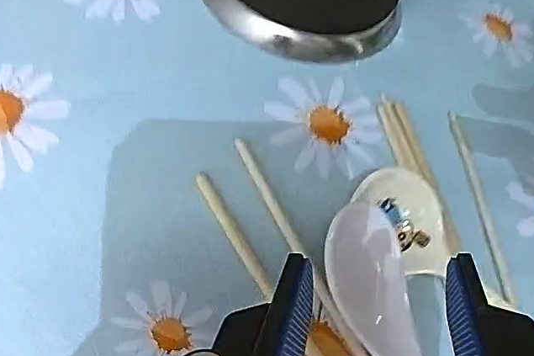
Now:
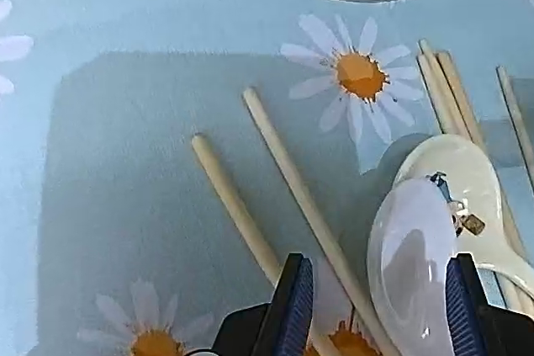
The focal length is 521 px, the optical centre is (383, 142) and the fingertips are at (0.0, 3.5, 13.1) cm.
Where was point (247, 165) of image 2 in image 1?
[239, 197]
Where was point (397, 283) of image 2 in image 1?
[354, 288]
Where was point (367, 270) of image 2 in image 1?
[330, 274]
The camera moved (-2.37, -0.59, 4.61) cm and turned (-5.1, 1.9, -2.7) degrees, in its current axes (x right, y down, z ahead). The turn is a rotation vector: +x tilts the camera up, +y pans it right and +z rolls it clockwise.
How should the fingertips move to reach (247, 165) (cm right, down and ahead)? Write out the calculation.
Match in image 1: (239, 197)
Lens distortion: too large to triangulate
Depth by eye ≈ 15.5 cm
Right of the camera ≈ -4.2 cm
Down from the camera ≈ 0.7 cm
From the fingertips = (right, down, depth) - fingertips = (-4.2, 0.7, 15.5) - (0.0, 3.5, 13.1) = (-4.2, -2.8, 2.4) cm
Between the fingers? no
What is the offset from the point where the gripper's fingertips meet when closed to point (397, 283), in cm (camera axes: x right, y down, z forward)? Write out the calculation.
Match in image 1: (354, 288)
Lens distortion: small
With the camera's turn undone = (354, 288) rotated by (5.1, -1.9, 2.7) degrees = (332, 238)
Disparity in x = 332 - 397 = -65 px
Pixels from centre = 332 - 383 = -51 px
Depth = (focal length · move right - pixels from centre · move ahead) / disparity = (521 · (-2.37) - (-51) · 4.61) / (-65) = (-1234.77 - (-235.11)) / (-65) = -999.66 / (-65) = 15.4 cm
Right of the camera ≈ 0.4 cm
Down from the camera ≈ 4.3 cm
From the fingertips = (right, down, depth) - fingertips = (0.4, 4.3, 15.4) - (0.0, 3.5, 13.1) = (0.4, 0.8, 2.3) cm
Between the fingers? no
